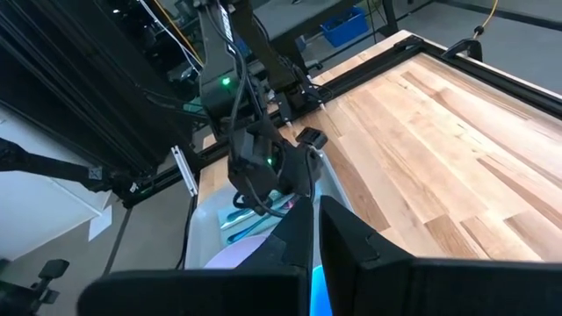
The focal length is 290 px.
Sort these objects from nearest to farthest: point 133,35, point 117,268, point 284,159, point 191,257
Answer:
1. point 284,159
2. point 191,257
3. point 117,268
4. point 133,35

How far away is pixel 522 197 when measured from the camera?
0.400 m

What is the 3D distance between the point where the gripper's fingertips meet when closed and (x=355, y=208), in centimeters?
42.9

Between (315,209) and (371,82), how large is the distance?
0.438 metres

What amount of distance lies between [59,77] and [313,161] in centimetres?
262.2

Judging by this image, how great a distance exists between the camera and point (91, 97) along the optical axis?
2.378m

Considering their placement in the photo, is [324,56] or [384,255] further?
[324,56]

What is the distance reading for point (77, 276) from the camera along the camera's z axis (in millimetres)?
2240

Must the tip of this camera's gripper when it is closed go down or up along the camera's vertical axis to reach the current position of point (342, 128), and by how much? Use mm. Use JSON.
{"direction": "up", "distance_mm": 92}

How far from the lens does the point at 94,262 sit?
2281 millimetres

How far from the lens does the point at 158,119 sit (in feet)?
2.490

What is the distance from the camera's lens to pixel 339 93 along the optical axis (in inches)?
31.96

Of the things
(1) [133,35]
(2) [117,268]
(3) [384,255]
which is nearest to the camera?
(3) [384,255]

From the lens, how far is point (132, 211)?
2.596 metres

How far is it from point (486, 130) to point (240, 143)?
444mm

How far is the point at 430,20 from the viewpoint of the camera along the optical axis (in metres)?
2.670

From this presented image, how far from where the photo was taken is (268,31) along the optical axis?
43.68 inches

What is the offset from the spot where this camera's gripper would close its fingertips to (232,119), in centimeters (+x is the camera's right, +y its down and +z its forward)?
(-8.2, -6.9, 26.3)

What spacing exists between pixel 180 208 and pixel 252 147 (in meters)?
2.082

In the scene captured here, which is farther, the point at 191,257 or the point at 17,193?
the point at 17,193

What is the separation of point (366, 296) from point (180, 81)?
3957 millimetres

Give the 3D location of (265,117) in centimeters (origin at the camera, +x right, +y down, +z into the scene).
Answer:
(-3.0, -5.7, 39.3)

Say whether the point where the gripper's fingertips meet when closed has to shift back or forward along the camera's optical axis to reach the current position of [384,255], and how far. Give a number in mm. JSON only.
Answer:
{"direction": "back", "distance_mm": 48}

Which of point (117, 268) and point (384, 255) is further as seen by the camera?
point (117, 268)

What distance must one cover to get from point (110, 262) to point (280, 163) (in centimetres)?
234.6

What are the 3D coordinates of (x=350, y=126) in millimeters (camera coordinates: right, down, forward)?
(155, -77, 691)

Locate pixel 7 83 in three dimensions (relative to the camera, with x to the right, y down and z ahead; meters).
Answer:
(-2.153, -0.575, 2.172)
